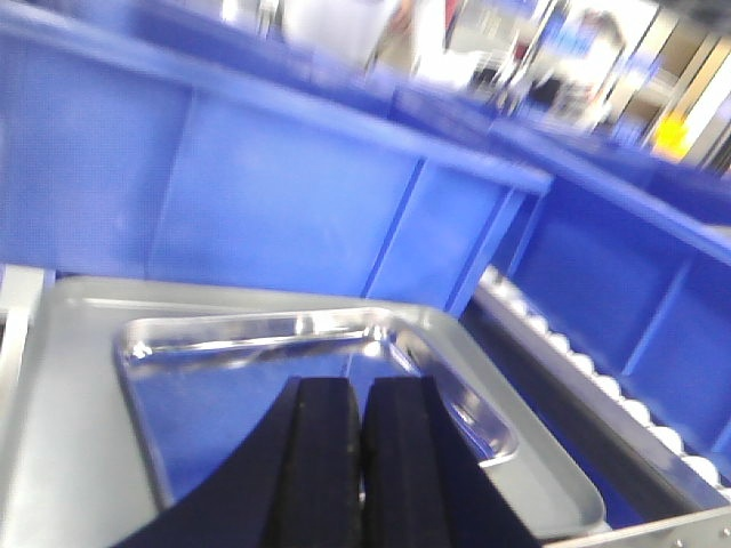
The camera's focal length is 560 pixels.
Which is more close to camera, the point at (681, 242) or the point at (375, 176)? The point at (375, 176).
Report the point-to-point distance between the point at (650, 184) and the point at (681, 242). 51 cm.
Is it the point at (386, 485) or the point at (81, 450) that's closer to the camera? The point at (386, 485).
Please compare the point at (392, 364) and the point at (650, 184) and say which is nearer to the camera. The point at (392, 364).
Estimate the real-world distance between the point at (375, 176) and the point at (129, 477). 28 cm.
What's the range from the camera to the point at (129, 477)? 30 cm.
